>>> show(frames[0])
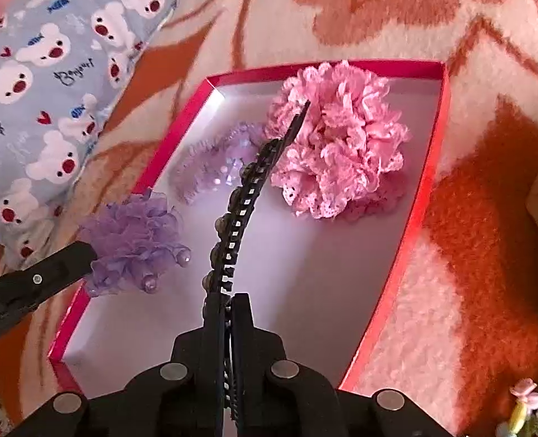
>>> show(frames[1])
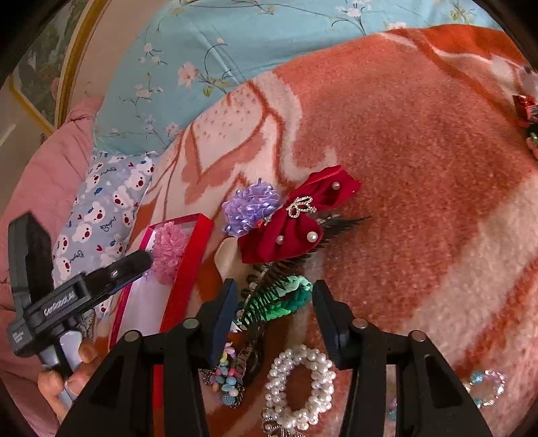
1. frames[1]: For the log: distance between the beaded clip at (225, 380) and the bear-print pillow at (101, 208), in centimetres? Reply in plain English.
Approximately 58.0 cm.
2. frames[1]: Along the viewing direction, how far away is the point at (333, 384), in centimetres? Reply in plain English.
10.2 cm from the camera.
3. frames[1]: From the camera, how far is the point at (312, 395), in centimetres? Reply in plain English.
That's 9.7 cm.
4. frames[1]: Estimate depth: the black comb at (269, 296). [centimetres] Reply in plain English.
It's roughly 15.4 cm from the lens.
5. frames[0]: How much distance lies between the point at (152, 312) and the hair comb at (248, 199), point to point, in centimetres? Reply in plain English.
About 13.6 cm.
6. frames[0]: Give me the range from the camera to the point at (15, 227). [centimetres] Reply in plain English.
Estimated at 35.7 cm.
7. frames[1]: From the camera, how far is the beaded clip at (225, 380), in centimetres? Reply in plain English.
It's 16.1 cm away.
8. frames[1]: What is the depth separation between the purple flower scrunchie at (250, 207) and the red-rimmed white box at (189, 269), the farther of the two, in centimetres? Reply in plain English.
Close to 4.4 cm.
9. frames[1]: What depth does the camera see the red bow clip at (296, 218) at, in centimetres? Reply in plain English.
Approximately 17.0 cm.
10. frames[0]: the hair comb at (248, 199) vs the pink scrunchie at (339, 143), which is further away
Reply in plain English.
I'd go with the pink scrunchie.
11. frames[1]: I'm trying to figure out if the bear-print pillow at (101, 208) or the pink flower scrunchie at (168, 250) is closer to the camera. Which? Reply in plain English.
The pink flower scrunchie, I think.
